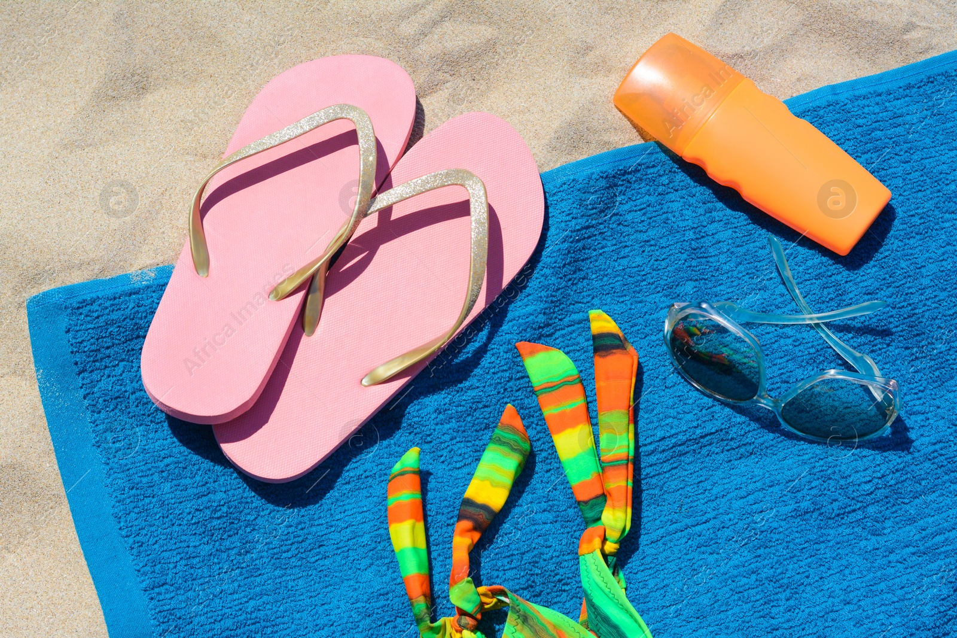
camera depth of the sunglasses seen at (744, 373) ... 0.46 metres.
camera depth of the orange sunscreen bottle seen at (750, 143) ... 0.47 metres.
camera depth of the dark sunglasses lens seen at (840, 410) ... 0.46 metres.
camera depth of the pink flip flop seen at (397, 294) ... 0.49 metres.
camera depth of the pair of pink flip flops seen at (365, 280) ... 0.49 metres.
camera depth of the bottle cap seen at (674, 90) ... 0.48 metres.
